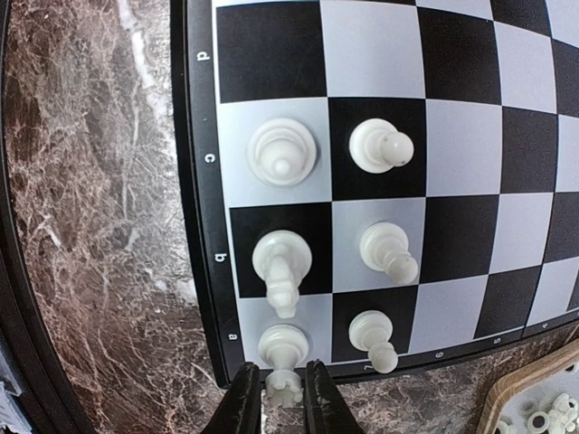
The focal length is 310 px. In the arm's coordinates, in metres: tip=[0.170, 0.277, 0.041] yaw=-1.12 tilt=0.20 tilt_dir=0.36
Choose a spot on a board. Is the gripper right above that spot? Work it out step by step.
Board: pixel (475, 79)
Where the gripper would land: (282, 374)
Error right in the picture ≈ 0.066 m
Error up in the picture ≈ 0.097 m
Picture right, in the arm's axes = (cos(yaw), sin(yaw)) = (cos(-1.12), sin(-1.12)) = (0.436, -0.900)
Picture up, in the arm's axes = (-sin(yaw), cos(yaw)) = (0.900, 0.436)
Move = error right * picture right + error up * picture up = 0.066 * (0.436, -0.900) + 0.097 * (0.900, 0.436) = (0.116, -0.017) m
Target = tip + move = (0.170, 0.277) + (0.116, -0.017) = (0.286, 0.260) m
Length of the move = sqrt(0.116^2 + (-0.017)^2) = 0.117 m
Lined up (within 0.02 m)? 0.117 >= 0.02, so no
